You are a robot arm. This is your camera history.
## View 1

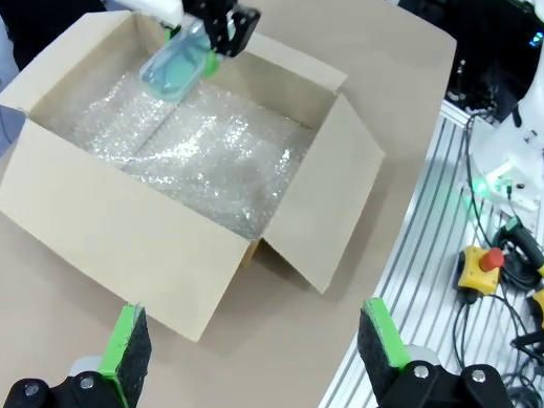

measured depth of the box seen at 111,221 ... 0.406 m
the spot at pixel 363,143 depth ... 0.524 m
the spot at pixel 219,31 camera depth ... 0.392 m
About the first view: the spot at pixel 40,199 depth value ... 0.413 m
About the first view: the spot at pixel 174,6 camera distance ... 0.286 m
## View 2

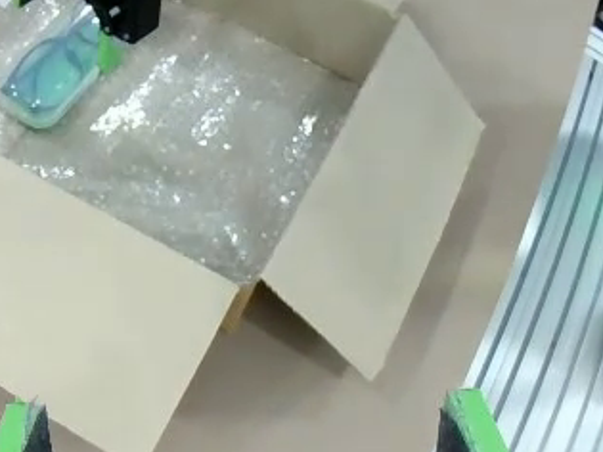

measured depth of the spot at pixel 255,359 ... 0.485 m
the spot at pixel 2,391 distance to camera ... 0.437 m
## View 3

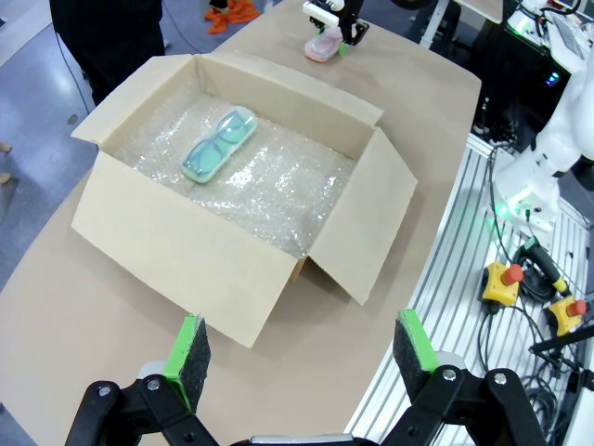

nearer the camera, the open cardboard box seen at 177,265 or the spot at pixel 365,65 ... the open cardboard box seen at 177,265
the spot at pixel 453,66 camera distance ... 0.773 m
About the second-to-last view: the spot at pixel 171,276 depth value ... 0.397 m
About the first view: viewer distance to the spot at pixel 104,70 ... 0.535 m
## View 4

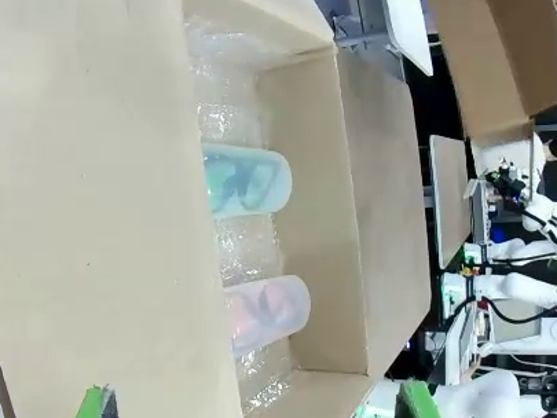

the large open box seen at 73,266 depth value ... 0.222 m
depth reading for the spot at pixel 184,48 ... 0.283 m
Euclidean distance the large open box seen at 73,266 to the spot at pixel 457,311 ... 2.331 m
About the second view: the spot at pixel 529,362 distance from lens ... 0.686 m
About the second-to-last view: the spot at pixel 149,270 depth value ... 0.420 m
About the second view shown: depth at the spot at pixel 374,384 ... 0.493 m
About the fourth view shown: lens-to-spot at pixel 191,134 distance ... 0.280 m
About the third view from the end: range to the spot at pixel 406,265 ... 0.477 m
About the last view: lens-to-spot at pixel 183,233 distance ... 0.269 m
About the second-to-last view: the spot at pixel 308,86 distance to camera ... 0.552 m
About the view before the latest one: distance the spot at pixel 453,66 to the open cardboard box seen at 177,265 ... 0.837 m
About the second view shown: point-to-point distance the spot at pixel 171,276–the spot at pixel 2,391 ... 0.159 m
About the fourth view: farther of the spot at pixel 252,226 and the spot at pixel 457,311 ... the spot at pixel 457,311
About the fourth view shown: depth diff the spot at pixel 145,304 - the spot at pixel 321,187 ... -0.285 m
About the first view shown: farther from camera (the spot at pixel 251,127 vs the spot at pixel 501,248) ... the spot at pixel 501,248
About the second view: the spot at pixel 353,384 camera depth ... 0.490 m
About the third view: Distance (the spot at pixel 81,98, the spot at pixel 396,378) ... 2.256 m
